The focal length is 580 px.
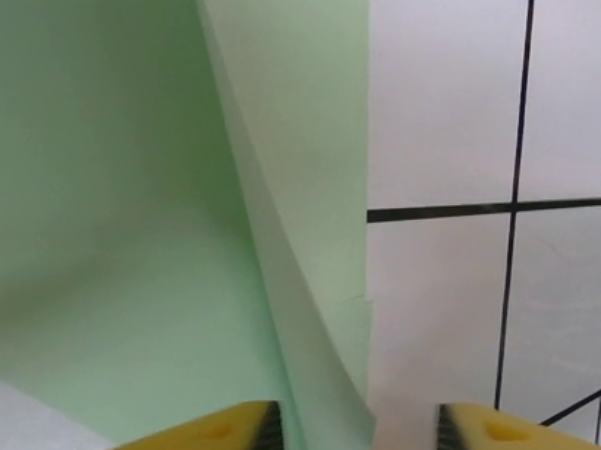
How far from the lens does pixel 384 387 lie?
18.2 cm

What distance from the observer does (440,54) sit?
17.7cm

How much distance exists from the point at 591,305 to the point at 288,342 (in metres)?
0.183

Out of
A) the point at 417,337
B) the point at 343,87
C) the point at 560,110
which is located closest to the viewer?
the point at 343,87

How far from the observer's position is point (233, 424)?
8.2 cm

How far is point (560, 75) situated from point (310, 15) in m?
0.128

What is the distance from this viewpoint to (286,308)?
6.02 inches

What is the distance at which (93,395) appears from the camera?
0.126m

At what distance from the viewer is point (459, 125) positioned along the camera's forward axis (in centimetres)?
18.8

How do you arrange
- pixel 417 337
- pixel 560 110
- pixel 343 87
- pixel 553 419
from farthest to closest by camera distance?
pixel 553 419 → pixel 560 110 → pixel 417 337 → pixel 343 87

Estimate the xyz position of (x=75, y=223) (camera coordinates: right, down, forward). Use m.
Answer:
(-0.044, 0.000, 0.118)

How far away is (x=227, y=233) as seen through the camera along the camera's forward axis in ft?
0.459

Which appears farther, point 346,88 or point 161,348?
point 346,88

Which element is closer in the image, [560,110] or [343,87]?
[343,87]

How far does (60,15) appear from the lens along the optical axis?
11.1cm

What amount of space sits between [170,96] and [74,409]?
0.068 metres

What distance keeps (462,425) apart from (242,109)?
0.289 feet

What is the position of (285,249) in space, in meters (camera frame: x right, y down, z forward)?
(-0.004, 0.006, 0.151)

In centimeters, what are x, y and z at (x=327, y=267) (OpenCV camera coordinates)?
(0.8, 1.2, 16.0)

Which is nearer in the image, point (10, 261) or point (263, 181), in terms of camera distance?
point (10, 261)

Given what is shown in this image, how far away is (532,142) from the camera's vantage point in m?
0.216

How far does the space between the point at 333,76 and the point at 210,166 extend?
0.043 m
